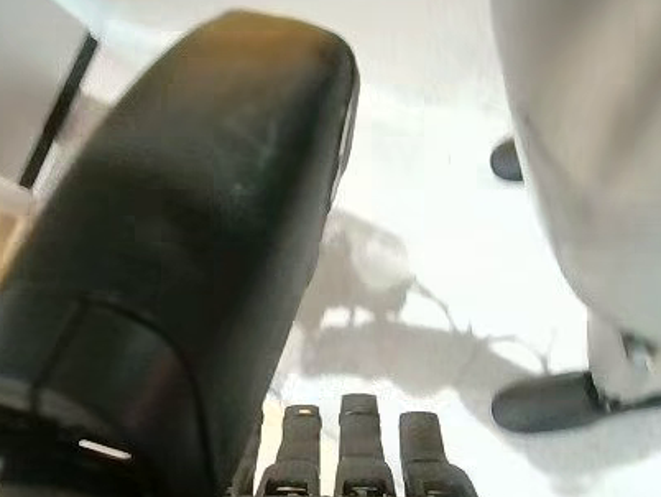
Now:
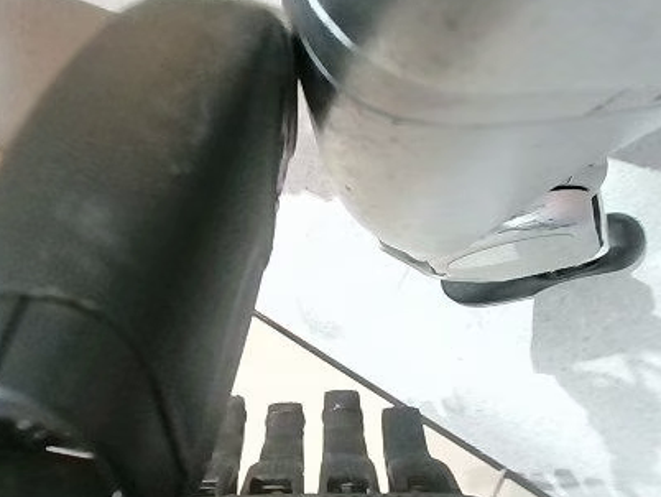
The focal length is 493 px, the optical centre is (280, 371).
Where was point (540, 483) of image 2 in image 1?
out of view
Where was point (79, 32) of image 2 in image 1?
hidden
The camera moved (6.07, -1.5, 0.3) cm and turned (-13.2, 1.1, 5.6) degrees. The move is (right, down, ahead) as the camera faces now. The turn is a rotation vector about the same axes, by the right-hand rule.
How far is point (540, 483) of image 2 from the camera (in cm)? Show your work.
In image 1: out of view, so can't triangulate
Depth ≈ 62.1 cm
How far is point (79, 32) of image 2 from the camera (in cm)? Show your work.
In image 1: hidden, so can't triangulate
Depth ≈ 84.5 cm
